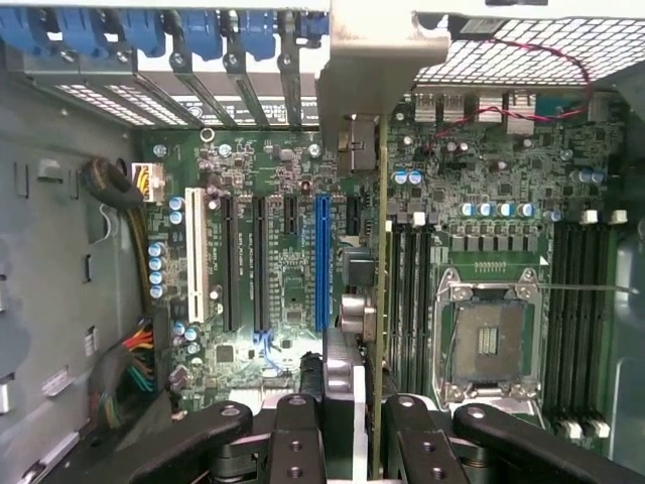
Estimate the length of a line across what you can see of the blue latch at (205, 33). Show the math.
Actual size ≈ 1.2 cm
Edge pixels: (185, 37), (218, 31)
Size in the image = √((218 - 185)² + (37 - 31)²) = 34 px
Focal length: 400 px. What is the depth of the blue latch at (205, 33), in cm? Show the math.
Depth = focal length × actual size / size in the image = 400 × 1.2 / 34 = 14.1 cm
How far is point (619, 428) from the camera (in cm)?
27.5
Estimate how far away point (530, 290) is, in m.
0.27
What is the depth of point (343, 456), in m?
0.11
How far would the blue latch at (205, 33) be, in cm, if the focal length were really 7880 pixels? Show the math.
Depth = focal length × actual size / size in the image = 7880 × 1.2 / 34 = 278.1 cm
